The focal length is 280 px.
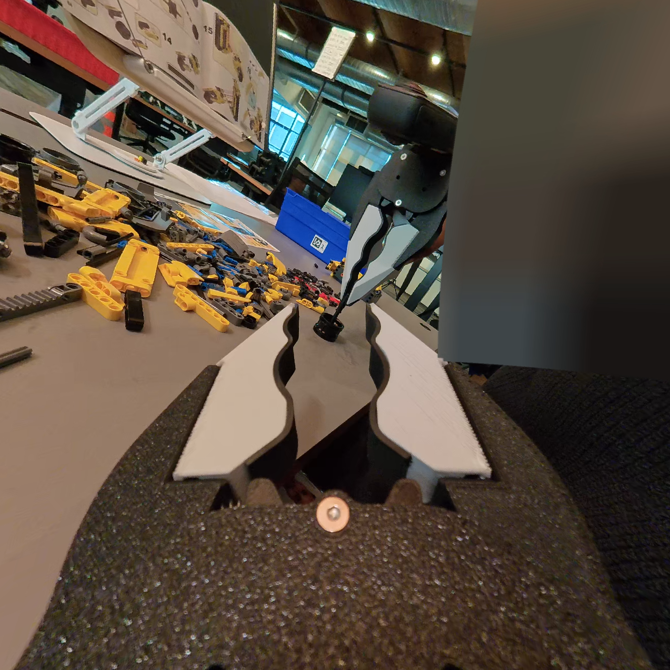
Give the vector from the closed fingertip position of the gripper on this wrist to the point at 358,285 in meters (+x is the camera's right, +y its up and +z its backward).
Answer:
(0.025, 0.037, -0.142)

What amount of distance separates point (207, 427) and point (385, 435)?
0.149 ft

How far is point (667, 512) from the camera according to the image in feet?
0.400

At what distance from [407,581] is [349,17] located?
19.482ft

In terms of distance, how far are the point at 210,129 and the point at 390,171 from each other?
382mm

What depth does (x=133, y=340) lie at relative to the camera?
163 millimetres

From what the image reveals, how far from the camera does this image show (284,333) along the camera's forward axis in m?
0.109

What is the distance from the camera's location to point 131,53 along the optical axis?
33.1 centimetres

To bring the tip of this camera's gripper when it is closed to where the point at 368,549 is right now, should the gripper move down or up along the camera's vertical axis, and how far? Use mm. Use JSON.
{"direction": "down", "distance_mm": 51}

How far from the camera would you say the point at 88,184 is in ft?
0.982

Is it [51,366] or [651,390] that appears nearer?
[51,366]

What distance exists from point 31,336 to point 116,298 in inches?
2.02

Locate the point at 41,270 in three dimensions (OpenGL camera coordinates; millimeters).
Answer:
(-177, 39, -170)

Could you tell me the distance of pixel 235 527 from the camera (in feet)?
0.164

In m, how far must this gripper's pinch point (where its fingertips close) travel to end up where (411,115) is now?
0.144

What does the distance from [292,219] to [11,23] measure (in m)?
1.437

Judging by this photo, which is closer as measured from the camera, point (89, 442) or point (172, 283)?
point (89, 442)

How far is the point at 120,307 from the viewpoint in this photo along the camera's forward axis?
169 mm

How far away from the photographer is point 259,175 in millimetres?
2513

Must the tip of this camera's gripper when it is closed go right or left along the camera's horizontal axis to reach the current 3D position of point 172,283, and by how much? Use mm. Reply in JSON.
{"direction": "left", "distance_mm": 134}

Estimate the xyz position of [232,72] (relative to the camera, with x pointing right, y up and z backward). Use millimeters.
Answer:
(-169, 430, -461)

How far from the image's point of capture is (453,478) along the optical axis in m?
0.062

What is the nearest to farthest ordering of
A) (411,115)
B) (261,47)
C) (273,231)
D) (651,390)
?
(651,390)
(411,115)
(261,47)
(273,231)

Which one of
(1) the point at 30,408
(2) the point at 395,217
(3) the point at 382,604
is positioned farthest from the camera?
(2) the point at 395,217

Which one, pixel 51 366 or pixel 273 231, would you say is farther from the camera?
pixel 273 231

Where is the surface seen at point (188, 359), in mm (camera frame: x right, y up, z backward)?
(-91, -16, -175)

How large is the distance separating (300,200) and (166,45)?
0.362 m
